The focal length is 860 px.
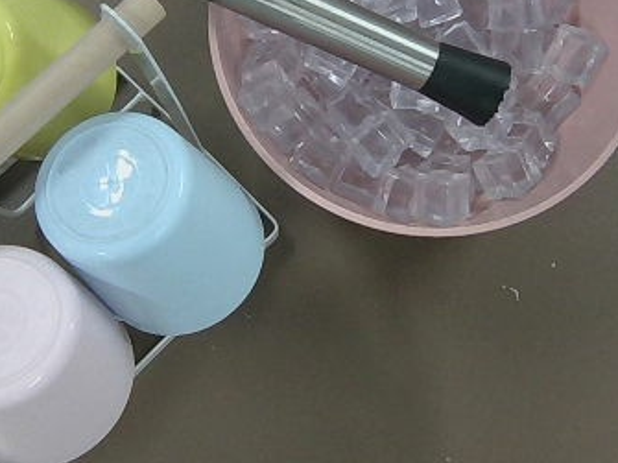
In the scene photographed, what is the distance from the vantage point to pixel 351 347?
17.67 inches

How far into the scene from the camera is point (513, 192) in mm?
409

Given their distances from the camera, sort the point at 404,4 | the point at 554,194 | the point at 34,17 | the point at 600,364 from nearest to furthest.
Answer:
the point at 34,17 < the point at 554,194 < the point at 404,4 < the point at 600,364

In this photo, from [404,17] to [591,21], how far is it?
95mm

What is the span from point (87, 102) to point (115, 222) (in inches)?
3.36

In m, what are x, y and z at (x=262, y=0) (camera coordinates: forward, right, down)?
(0.362, -0.020, -0.099)

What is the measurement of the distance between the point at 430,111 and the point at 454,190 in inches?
1.69

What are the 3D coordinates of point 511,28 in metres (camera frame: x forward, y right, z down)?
(0.417, 0.101, -0.101)

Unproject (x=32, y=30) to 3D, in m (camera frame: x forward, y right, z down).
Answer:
(0.318, -0.102, -0.074)

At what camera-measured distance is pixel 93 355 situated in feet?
1.03

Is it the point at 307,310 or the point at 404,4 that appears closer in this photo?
the point at 404,4

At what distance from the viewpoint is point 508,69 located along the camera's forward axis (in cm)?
38.1

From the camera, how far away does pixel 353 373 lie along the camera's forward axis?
0.45 meters

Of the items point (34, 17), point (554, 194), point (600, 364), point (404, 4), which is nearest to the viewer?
point (34, 17)

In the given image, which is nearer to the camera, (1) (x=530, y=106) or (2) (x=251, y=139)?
(2) (x=251, y=139)

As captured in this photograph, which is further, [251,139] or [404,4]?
[404,4]

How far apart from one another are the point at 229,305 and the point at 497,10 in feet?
0.65

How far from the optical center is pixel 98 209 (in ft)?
0.97

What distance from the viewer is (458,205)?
15.84 inches

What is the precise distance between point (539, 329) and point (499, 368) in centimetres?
3.0

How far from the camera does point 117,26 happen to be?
0.29 meters

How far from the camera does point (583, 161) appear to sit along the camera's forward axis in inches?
14.94
